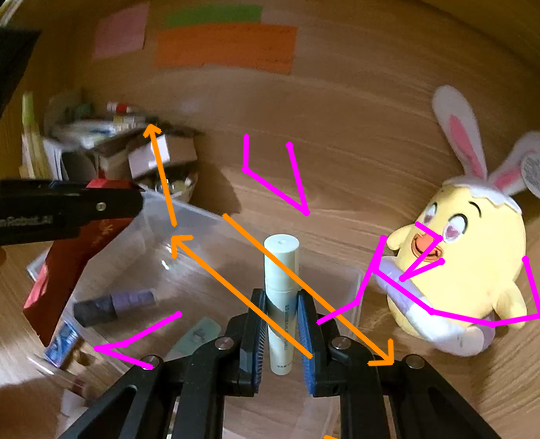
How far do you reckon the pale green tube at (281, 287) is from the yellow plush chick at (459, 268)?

Around 16.2 centimeters, point to point.

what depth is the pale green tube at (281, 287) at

Maybe 10.6 centimeters.

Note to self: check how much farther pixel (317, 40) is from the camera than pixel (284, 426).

by 8.1 centimeters

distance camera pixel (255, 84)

About 26.9 centimeters from the camera.

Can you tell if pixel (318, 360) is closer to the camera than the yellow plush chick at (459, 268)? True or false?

true

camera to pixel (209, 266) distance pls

I'd estimate 26.6 centimeters.

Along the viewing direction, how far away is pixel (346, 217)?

Roughly 32.4 centimeters from the viewpoint.

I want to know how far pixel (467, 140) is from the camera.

Somewhere near 18.5 centimeters.

